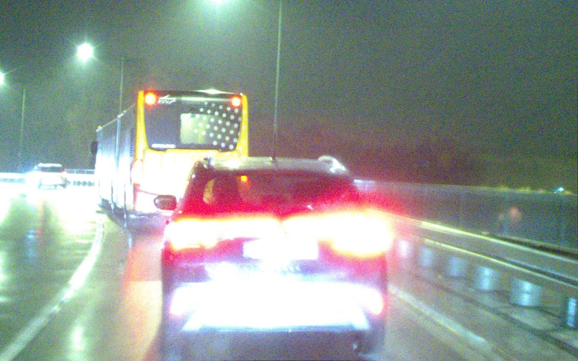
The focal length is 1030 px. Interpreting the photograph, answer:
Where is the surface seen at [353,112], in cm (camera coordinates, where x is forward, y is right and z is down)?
(710, 46, -44)

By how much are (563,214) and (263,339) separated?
35.7 feet

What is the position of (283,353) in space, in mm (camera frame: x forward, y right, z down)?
(6928, -25, 1181)

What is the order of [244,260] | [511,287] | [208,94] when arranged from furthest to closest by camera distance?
[208,94] → [511,287] → [244,260]

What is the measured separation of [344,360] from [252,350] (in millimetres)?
649

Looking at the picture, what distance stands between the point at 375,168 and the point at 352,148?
0.22 meters

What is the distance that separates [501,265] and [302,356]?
4.04 m

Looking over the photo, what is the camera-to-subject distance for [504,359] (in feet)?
26.4

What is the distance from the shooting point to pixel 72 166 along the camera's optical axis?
5792 cm

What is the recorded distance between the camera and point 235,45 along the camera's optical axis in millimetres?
6883

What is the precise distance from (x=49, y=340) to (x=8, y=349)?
461 millimetres

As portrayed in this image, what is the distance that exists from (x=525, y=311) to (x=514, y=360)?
2.17m

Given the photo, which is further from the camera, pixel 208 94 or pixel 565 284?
pixel 208 94

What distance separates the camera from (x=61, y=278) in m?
13.8

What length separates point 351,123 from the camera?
6.91 meters

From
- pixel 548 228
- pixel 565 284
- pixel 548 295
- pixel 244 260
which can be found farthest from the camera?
pixel 548 228

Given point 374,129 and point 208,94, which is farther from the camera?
point 208,94

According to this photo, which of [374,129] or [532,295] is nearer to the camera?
[374,129]

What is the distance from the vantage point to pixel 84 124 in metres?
76.1

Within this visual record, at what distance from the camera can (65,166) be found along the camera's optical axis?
57691mm

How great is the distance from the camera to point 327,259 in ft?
22.8

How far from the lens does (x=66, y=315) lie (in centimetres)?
1034

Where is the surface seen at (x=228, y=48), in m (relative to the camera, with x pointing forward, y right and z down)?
(6.88, -0.39, -0.85)
